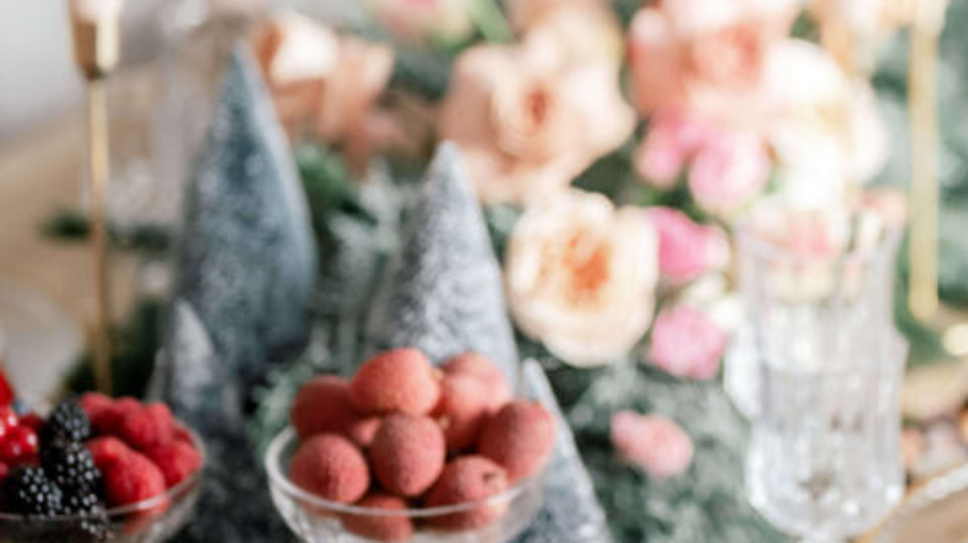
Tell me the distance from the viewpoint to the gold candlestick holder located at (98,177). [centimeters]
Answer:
I'd say 127.7 centimeters.
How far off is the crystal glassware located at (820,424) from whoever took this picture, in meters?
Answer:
I'd say 1.215 meters.
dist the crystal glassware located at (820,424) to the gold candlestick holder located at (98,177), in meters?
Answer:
Straight line: 0.275 meters.
